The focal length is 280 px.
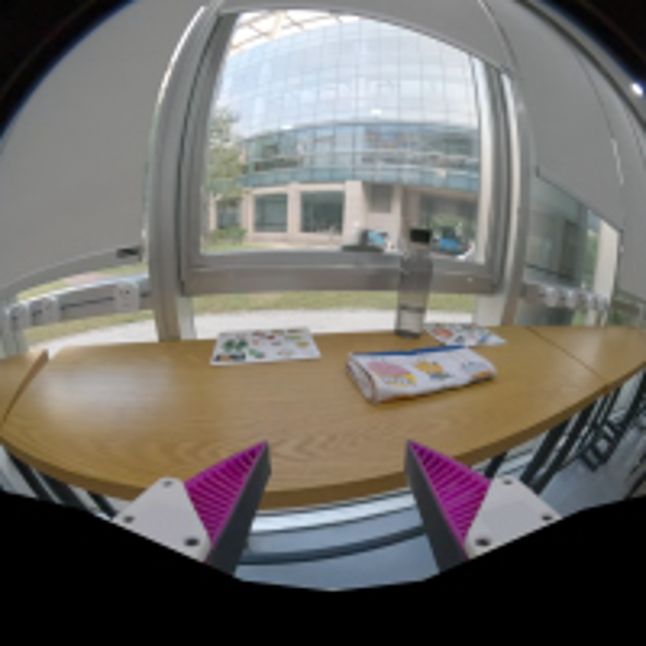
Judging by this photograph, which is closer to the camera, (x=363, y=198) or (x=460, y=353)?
(x=460, y=353)

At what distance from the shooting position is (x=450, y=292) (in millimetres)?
747

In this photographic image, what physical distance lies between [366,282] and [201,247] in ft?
1.361

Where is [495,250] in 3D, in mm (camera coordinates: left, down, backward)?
(-531, -232, -737)

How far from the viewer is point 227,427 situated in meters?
0.346

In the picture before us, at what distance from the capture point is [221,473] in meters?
0.108

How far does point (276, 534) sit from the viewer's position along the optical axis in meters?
0.886

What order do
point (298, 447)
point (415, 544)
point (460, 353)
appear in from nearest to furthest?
1. point (298, 447)
2. point (460, 353)
3. point (415, 544)

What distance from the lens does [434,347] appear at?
55.1 cm

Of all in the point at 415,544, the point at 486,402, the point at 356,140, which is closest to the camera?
the point at 486,402

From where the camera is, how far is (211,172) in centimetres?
57.5

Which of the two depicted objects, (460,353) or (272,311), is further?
(272,311)

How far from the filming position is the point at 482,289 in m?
0.765

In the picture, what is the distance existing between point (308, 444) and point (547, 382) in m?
0.505

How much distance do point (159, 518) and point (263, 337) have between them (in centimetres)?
55.4

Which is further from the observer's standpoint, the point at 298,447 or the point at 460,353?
the point at 460,353

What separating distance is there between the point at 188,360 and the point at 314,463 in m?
0.344

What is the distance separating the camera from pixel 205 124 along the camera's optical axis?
49.2cm

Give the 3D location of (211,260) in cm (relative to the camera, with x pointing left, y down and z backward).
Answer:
(26.2, -14.9, -61.8)

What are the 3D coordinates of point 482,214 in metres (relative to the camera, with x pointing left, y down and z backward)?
(-0.496, -0.346, -0.735)

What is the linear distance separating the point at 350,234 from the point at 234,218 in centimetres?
29.1

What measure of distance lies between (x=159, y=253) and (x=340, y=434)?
50.7 cm

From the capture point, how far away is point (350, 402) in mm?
413
